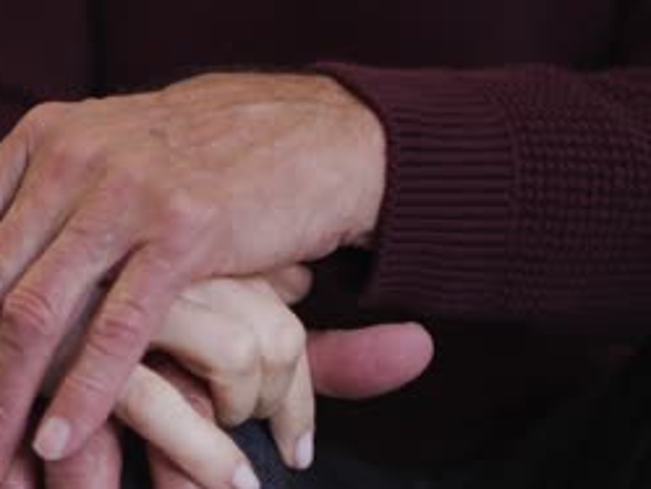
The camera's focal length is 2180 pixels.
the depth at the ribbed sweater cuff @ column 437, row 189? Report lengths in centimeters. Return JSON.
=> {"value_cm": 85.2}
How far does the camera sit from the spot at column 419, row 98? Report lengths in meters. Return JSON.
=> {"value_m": 0.858}
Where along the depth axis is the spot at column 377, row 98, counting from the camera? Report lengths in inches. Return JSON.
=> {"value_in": 33.7}
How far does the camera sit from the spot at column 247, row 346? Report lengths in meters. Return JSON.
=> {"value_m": 0.821}
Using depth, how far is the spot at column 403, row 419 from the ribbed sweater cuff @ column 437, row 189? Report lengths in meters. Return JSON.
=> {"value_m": 0.204}
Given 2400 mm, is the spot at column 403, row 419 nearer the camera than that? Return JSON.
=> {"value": true}
